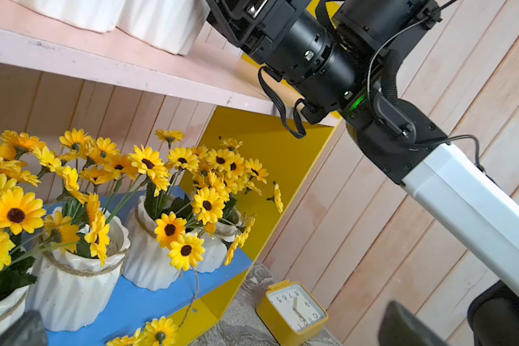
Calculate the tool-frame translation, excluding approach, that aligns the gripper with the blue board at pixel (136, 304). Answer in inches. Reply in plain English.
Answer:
Aligning the claw with the blue board at pixel (136, 304) in gripper coordinates takes 3.4 inches left and 9.9 inches down.
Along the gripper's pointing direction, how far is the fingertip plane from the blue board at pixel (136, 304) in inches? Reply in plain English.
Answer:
It's 7.7 inches.
